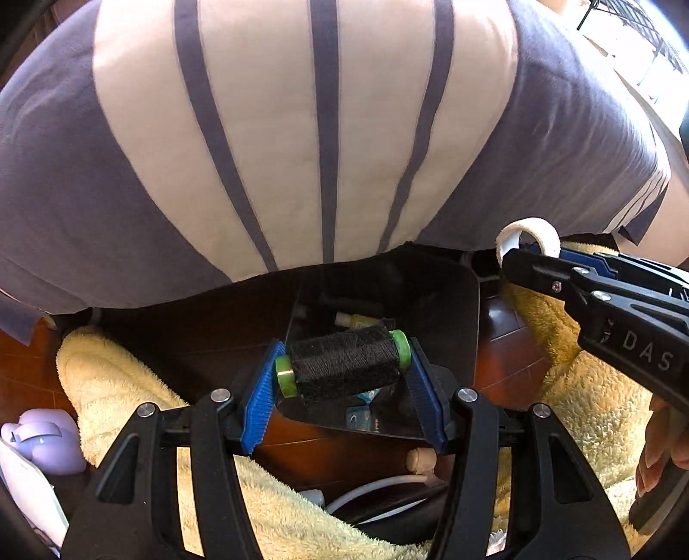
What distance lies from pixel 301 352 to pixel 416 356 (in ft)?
0.144

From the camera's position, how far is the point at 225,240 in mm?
172

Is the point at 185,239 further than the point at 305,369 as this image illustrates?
Yes

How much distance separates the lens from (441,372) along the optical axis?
0.086 meters

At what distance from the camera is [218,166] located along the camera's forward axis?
0.372 feet

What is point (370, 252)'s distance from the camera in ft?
0.824

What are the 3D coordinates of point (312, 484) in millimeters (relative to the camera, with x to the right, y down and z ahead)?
(-53, 336, 335)

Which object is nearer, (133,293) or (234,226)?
(234,226)

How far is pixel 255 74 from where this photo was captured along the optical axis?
78 millimetres

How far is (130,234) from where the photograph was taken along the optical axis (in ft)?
0.425

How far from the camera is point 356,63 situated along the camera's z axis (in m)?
0.083

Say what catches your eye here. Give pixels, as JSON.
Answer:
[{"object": "roll", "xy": [529, 237]}, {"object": "black thread spool", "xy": [344, 362]}, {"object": "white cable", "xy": [394, 480]}, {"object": "dark clear-walled trash bin", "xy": [456, 301]}]

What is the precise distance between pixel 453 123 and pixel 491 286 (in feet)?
1.629

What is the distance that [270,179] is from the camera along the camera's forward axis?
0.132m

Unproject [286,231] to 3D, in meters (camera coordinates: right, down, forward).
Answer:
(-0.042, -0.033, 0.183)

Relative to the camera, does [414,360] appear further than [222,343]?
No

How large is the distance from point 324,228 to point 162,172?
0.119 meters

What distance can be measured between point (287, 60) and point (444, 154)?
105 millimetres
